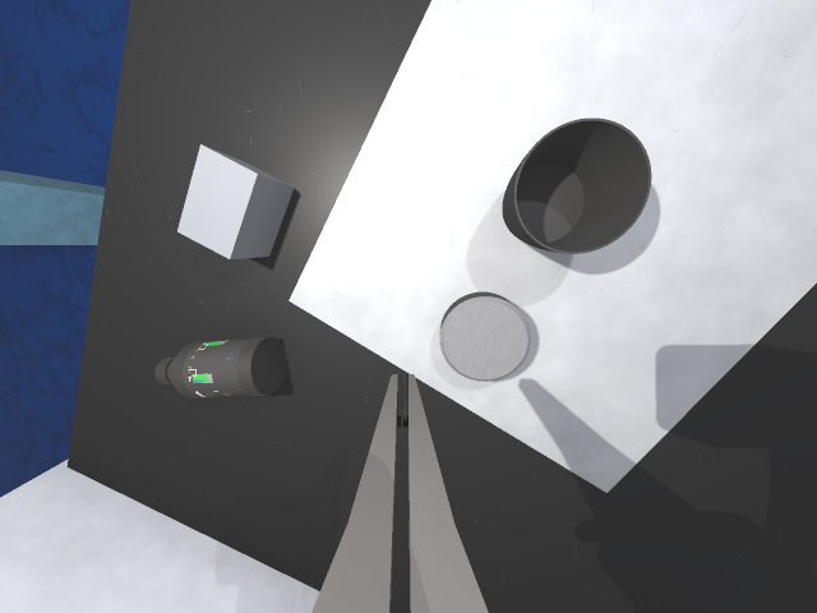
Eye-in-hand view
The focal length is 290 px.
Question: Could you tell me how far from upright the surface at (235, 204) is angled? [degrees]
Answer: 90

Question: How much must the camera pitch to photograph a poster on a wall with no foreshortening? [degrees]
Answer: 76

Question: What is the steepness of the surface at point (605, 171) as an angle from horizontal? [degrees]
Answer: 85

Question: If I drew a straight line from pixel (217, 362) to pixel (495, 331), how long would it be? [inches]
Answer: 11

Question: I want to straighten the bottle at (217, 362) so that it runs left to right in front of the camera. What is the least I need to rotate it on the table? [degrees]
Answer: 6

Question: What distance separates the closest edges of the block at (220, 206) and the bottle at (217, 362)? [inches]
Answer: 3

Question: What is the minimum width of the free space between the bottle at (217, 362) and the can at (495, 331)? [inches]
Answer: 7

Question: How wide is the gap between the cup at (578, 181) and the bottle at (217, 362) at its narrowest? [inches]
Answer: 10

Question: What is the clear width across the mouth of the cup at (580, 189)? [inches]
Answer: 3

